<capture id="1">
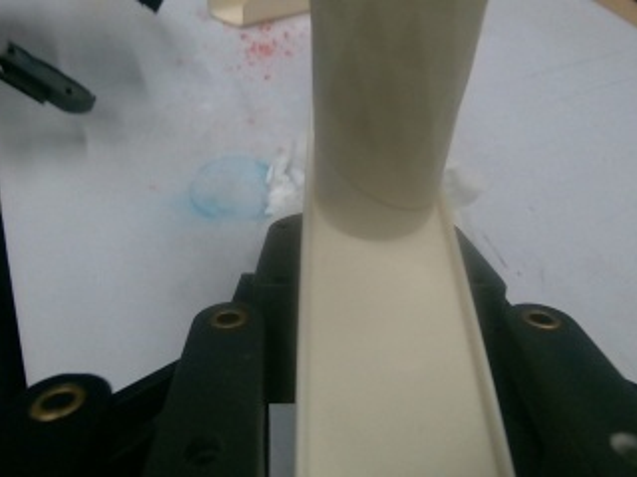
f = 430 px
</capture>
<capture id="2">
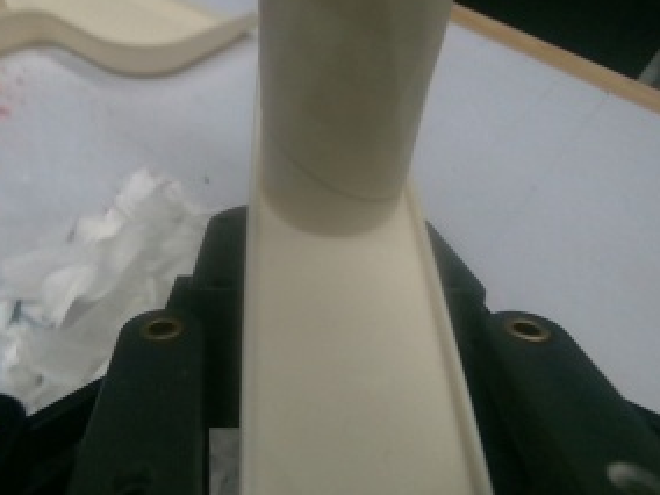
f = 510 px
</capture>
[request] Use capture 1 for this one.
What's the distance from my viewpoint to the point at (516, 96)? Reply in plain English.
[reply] I'd estimate 296mm.
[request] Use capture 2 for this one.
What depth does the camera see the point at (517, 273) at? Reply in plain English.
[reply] 217mm, roughly.
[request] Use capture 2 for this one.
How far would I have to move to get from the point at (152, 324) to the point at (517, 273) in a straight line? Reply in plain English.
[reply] Approximately 177mm.
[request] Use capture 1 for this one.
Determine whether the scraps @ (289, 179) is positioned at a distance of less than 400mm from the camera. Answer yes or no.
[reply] yes
